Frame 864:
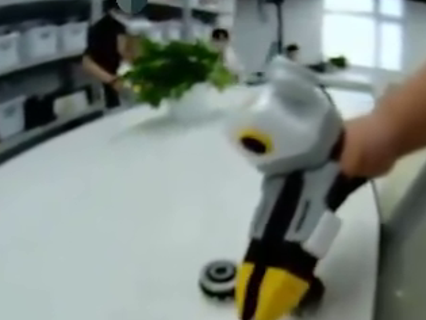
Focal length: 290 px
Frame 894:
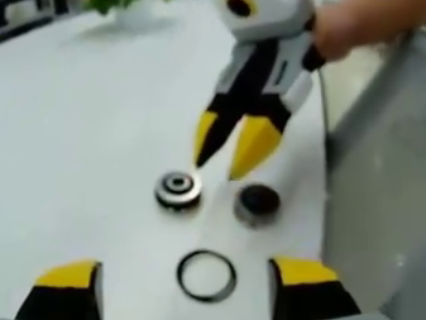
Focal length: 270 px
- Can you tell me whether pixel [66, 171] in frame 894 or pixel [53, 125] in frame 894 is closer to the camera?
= pixel [66, 171] in frame 894
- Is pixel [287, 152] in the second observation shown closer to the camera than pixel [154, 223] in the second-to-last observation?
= yes
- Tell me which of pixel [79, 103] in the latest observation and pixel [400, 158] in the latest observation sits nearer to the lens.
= pixel [400, 158] in the latest observation
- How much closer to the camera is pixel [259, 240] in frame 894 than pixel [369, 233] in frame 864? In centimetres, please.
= 8.2
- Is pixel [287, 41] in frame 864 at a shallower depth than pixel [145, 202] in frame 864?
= no
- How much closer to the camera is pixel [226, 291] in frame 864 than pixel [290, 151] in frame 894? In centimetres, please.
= 9.4
